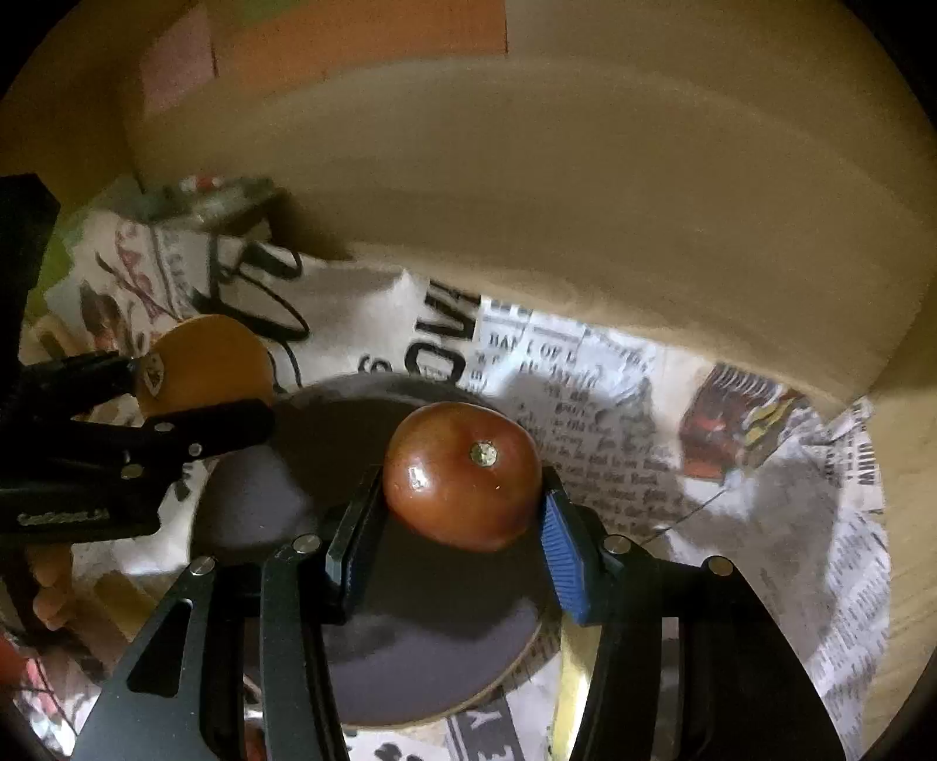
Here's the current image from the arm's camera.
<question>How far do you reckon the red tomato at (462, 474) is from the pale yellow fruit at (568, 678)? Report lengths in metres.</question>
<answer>about 0.115 m</answer>
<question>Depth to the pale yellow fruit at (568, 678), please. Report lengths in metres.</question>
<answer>about 0.114 m</answer>
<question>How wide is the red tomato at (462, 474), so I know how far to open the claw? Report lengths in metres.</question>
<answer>about 0.047 m</answer>
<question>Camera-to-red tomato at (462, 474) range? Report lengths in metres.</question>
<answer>about 0.094 m</answer>
